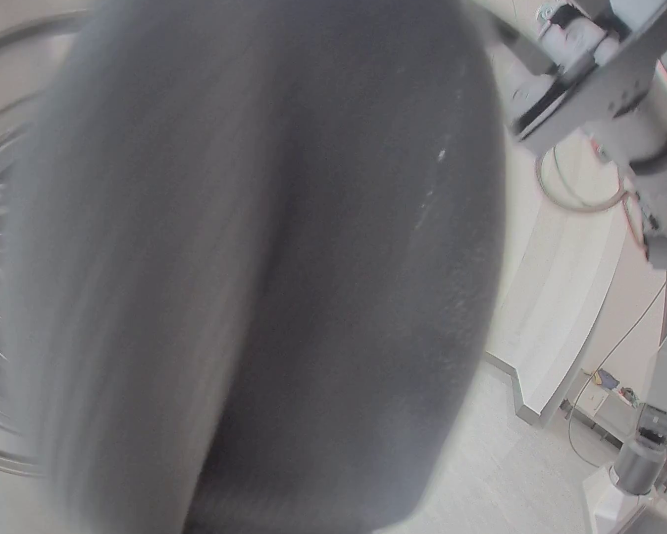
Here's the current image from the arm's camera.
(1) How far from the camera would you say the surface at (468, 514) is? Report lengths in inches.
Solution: The surface at (468, 514) sits about 21.3 inches away.
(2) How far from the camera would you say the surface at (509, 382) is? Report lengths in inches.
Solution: The surface at (509, 382) sits about 76.7 inches away.
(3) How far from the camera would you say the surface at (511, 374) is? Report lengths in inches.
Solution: The surface at (511, 374) sits about 80.9 inches away.
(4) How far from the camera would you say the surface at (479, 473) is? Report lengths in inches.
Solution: The surface at (479, 473) sits about 29.2 inches away.
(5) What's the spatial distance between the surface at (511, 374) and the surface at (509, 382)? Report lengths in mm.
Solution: Just about 139 millimeters.
